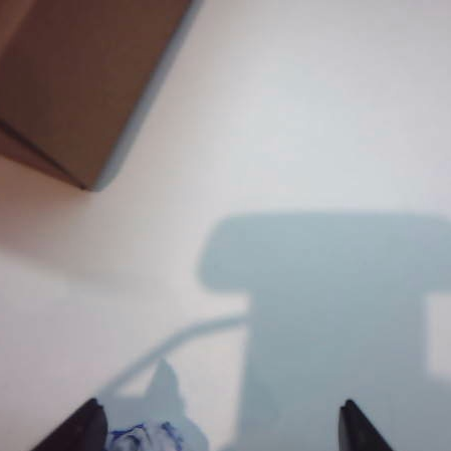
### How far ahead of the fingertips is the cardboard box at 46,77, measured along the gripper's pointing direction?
I'd say 5 centimetres.

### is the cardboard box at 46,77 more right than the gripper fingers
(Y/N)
N

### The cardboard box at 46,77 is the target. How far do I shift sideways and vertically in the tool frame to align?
You'd move 4 centimetres left and 6 centimetres up.

